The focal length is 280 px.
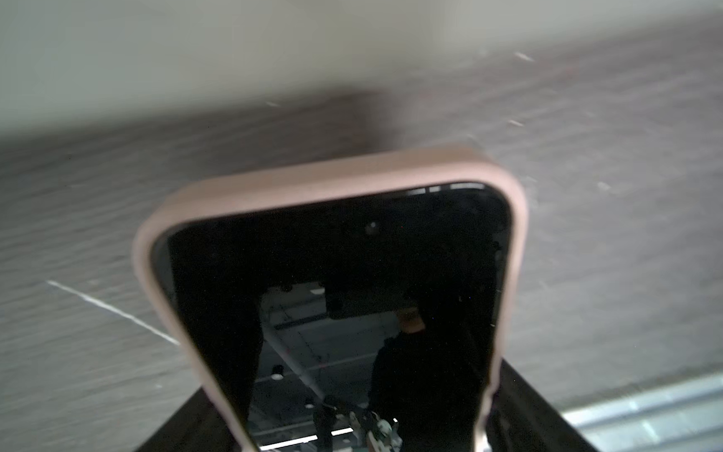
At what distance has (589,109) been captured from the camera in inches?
3.78

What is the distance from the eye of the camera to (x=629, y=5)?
0.09 m

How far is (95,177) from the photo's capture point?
0.09m

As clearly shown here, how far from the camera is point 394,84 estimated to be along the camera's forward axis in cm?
8.6

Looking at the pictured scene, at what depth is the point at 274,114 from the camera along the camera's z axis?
3.41 inches

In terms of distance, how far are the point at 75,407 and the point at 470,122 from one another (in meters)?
0.19

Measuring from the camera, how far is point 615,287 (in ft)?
0.41

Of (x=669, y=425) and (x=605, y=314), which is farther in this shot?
(x=669, y=425)

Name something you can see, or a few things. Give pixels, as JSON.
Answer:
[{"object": "matt pink case", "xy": [328, 178]}, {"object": "phone", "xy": [333, 304]}, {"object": "glossy black screen", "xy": [384, 234]}]

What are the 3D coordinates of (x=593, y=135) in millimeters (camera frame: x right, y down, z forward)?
(82, -30, 99)

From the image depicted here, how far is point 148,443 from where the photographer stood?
0.06 metres

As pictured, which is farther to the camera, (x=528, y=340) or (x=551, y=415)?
(x=528, y=340)

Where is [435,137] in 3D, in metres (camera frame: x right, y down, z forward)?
(0.025, -0.028, 0.094)

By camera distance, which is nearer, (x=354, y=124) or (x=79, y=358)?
(x=354, y=124)

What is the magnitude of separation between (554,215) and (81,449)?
8.95 inches

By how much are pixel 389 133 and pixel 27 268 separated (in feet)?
0.45

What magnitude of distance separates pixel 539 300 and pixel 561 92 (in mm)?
78

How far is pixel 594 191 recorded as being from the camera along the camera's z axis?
10.7 centimetres
